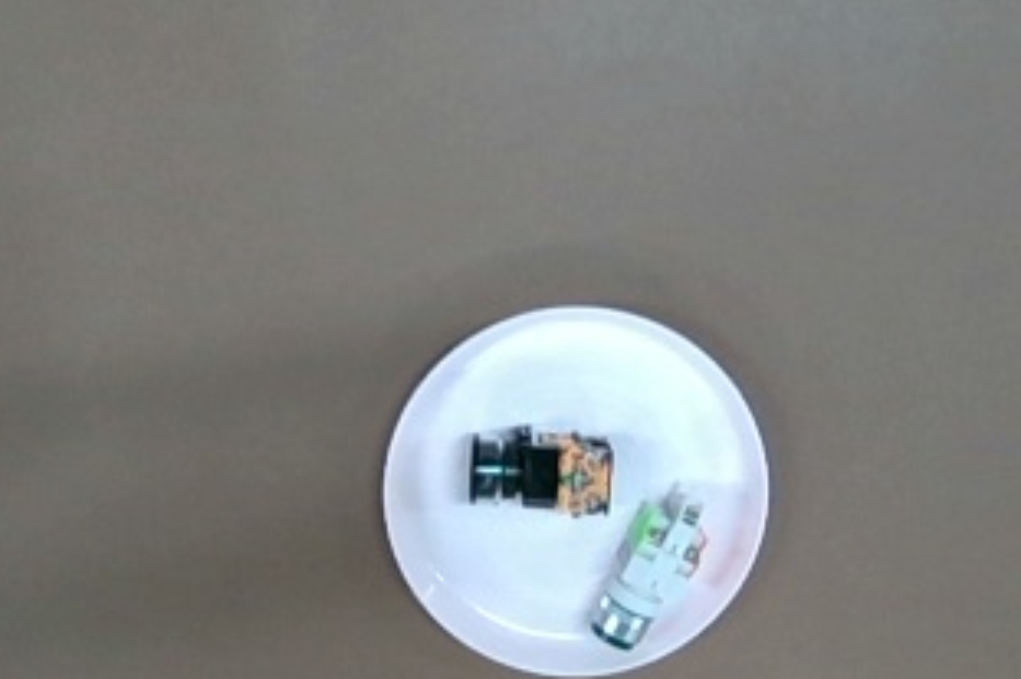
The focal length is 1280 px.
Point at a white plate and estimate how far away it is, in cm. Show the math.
Pixel: (513, 578)
Endpoints: (385, 492), (766, 492)
Apparent size = 766 - 385 = 381 px
True size ~ 18.4 cm
Depth = focal length * true size / apparent size = 1280 * 18.4 / 381 = 61.8 cm
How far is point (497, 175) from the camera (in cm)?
59.5
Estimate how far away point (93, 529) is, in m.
0.638
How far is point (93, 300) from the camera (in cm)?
61.3
